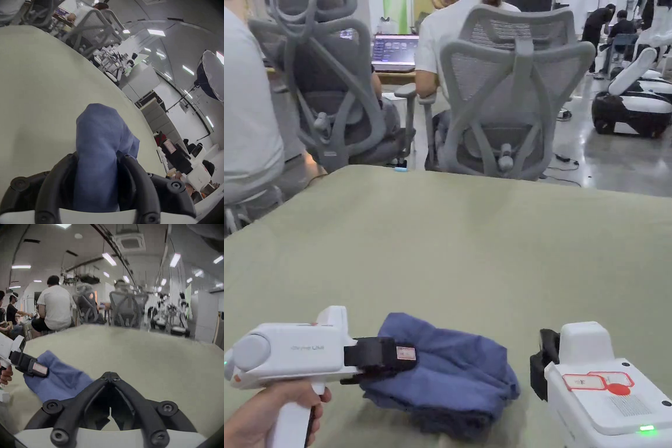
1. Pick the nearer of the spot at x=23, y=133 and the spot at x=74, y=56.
spot at x=23, y=133
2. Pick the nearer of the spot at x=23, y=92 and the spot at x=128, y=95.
spot at x=23, y=92
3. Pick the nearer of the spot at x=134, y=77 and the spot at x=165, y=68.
spot at x=134, y=77
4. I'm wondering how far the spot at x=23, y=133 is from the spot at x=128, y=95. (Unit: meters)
3.73
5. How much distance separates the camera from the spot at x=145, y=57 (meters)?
3.15
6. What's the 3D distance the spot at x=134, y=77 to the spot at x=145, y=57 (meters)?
1.16
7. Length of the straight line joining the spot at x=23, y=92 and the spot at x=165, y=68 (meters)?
9.38
